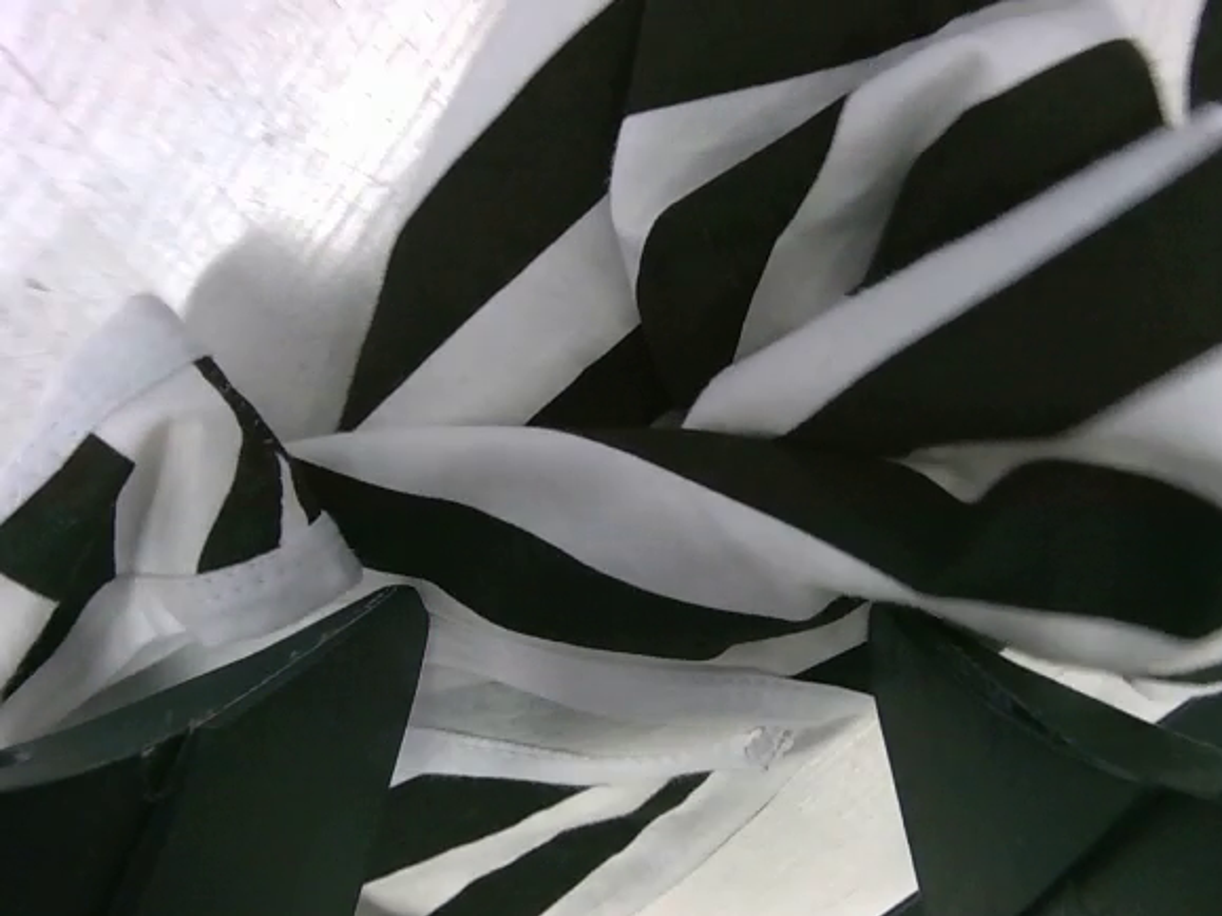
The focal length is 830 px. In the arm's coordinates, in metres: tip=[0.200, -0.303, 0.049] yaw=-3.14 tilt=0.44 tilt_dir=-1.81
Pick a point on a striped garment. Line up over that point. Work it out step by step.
Striped garment: pixel (805, 243)
Where the gripper would land: (642, 611)
Offset right in the picture: about 0.026 m
Offset up in the picture: about 0.062 m
Picture right, in the arm's axes = (cos(yaw), sin(yaw)) = (cos(-3.14), sin(-3.14)) = (-1.000, -0.002)
Picture up, in the arm's axes = (-sin(yaw), cos(yaw)) = (0.002, -1.000)
Move = offset right * picture right + offset up * picture up = 0.026 * (-1.000, -0.002) + 0.062 * (0.002, -1.000) = (-0.026, -0.062) m
New position = tip + move = (0.200, -0.303) + (-0.026, -0.062) = (0.174, -0.365) m
Length of the move = sqrt((-0.026)^2 + (-0.062)^2) = 0.067 m
Lined up already (within 0.02 m)? 0.067 >= 0.02, so no
